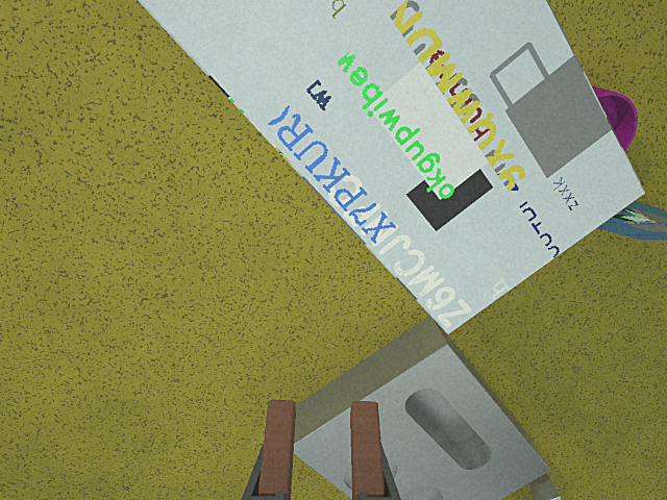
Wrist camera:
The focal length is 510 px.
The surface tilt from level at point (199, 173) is 0°.
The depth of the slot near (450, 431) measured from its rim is 26 millimeters.
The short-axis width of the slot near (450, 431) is 26 millimeters.
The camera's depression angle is 61°.
